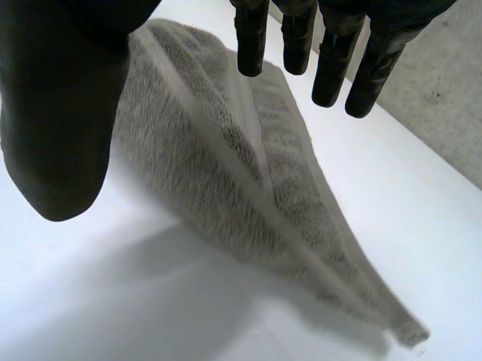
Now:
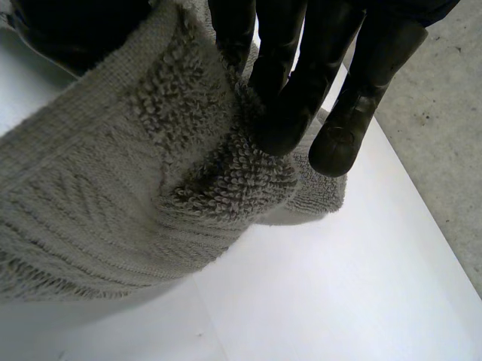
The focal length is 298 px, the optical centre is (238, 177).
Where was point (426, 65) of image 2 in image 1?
[419, 48]
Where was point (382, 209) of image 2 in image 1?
[418, 193]
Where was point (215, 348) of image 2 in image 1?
[273, 348]
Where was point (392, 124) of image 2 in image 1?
[405, 112]
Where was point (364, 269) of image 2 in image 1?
[412, 254]
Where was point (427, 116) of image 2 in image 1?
[437, 94]
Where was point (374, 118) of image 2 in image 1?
[386, 111]
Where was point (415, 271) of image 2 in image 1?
[474, 247]
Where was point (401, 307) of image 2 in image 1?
[468, 286]
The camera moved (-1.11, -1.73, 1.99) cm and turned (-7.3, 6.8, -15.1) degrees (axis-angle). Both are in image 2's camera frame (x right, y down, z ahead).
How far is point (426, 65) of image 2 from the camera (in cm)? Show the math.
In image 1: (419, 48)
Lens distortion: small
With the camera's turn undone = (419, 48) rotated by (7.3, -6.8, 15.1) degrees = (413, 59)
Disparity in x = 413 - 426 = -13 px
Pixels from centre = 413 - 238 = 175 px
Depth = (focal length * move right - pixels from centre * move ahead) / disparity = (298 * (-1.11) - 175 * 1.99) / (-13) = (-330.78 - 348.25) / (-13) = -679.03 / (-13) = 52.2 cm
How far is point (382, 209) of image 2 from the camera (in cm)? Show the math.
In image 1: (418, 193)
Lens distortion: small
With the camera's turn undone = (418, 193) rotated by (7.3, -6.8, 15.1) degrees = (367, 194)
Disparity in x = 367 - 382 = -15 px
Pixels from centre = 367 - 238 = 129 px
Depth = (focal length * move right - pixels from centre * move ahead) / disparity = (298 * (-1.11) - 129 * 1.99) / (-15) = (-330.78 - 256.71) / (-15) = -587.49 / (-15) = 39.2 cm
